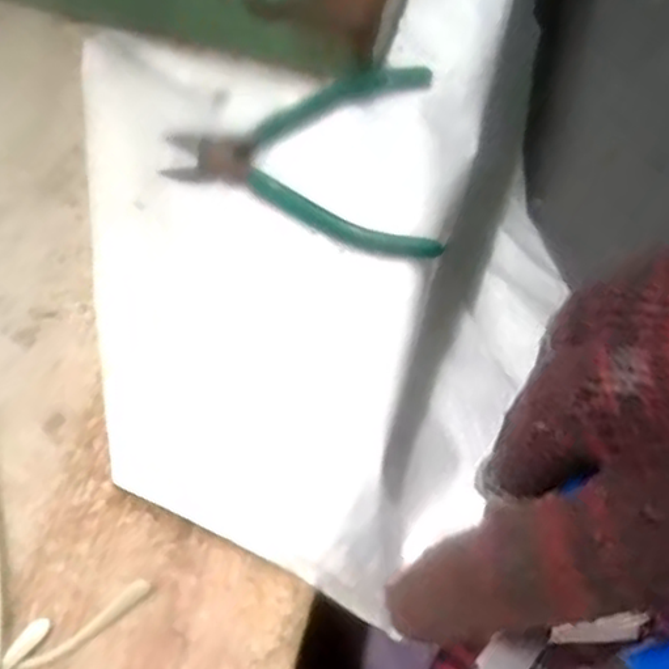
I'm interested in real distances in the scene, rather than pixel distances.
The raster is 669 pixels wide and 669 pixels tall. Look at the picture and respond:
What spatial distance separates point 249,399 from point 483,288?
0.294m

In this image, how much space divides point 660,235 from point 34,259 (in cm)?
136.3

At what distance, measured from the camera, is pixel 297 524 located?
1.070 ft

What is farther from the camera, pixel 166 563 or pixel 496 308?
pixel 496 308

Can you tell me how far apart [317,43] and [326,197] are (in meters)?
0.073

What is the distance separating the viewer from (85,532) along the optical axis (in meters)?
0.333

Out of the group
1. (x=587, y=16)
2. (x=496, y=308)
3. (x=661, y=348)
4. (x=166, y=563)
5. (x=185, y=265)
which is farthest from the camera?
(x=587, y=16)

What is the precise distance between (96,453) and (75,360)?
43 mm

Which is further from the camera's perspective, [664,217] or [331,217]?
[664,217]

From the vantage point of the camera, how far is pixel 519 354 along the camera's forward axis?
21.84 inches

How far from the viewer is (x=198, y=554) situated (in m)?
0.327

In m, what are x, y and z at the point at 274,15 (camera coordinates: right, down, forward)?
(-0.026, -0.140, 0.396)

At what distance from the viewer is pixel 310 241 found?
0.380m

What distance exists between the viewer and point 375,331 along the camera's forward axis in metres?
0.367

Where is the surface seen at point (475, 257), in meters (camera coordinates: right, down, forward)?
(0.102, -0.055, 0.630)

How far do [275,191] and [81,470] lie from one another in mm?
142

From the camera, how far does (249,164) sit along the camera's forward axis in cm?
38.5

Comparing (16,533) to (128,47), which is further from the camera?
(128,47)

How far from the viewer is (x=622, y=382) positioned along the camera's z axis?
18.0 centimetres

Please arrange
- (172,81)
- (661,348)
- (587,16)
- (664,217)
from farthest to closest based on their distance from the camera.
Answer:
(664,217) > (587,16) > (172,81) > (661,348)

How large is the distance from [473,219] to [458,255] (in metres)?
0.063

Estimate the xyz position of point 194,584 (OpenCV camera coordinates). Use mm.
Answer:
(-53, 94, 323)

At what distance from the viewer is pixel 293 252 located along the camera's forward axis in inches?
14.85
